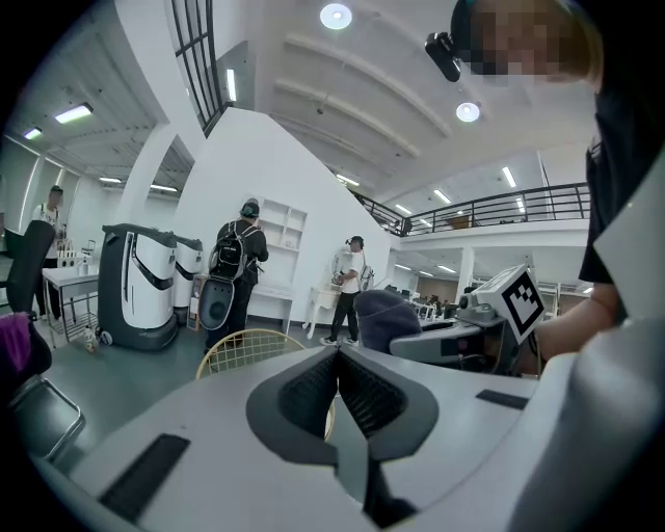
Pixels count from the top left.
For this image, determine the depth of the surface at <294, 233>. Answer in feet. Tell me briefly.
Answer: Around 7.9 feet.
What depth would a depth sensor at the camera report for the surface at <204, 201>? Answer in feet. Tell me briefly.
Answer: I'd estimate 6.2 feet.
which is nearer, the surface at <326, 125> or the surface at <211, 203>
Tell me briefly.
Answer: Should be the surface at <211, 203>.
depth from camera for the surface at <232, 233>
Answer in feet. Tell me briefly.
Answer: I'd say 4.3 feet.
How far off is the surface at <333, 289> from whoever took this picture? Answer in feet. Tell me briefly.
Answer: Depth: 8.5 feet.
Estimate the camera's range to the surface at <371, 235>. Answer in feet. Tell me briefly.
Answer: 10.0 feet or so.
